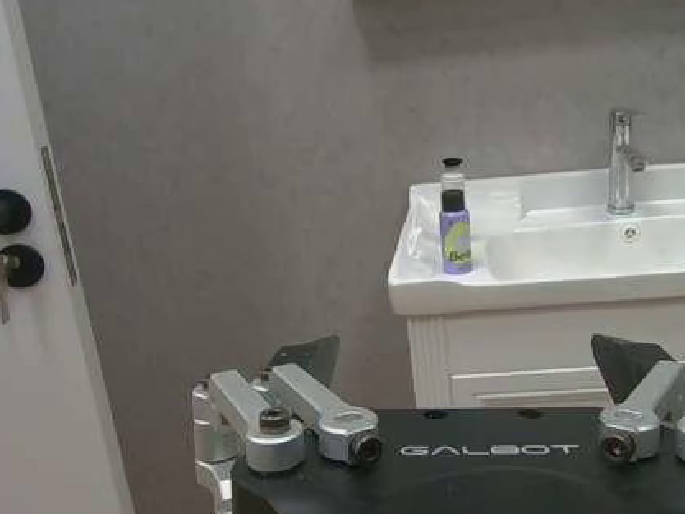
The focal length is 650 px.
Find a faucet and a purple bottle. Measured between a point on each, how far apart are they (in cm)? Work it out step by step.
Faucet: at (626, 161), depth ≈ 114.7 cm
Purple bottle: at (455, 227), depth ≈ 92.3 cm
Offset in the image plane ≈ 33.0 cm
Depth offset = 114.7 - 92.3 = 22.4 cm
Distance = √(offset in the image plane² + depth offset²) = √(33.0² + 22.4²) = 39.9 cm
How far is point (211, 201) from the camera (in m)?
1.284
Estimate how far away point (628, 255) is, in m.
1.137
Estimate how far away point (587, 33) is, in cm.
118.1
